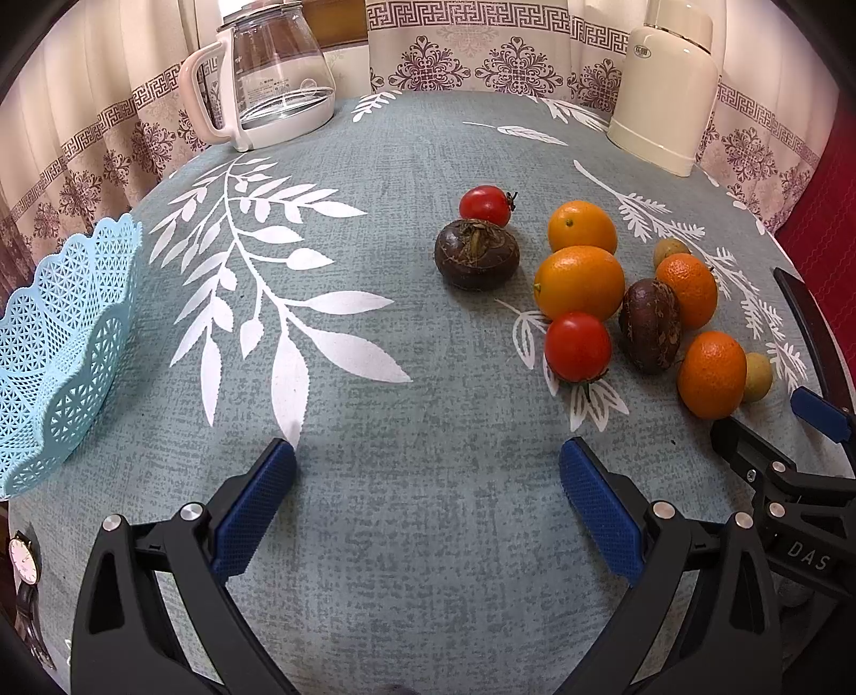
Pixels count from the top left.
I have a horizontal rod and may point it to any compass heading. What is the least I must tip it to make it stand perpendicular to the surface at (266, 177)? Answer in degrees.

90

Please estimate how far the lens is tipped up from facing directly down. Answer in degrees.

34

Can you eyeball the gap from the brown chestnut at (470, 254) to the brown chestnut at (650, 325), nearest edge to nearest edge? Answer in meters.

0.050

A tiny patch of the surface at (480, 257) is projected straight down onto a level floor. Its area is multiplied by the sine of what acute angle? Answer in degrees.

61

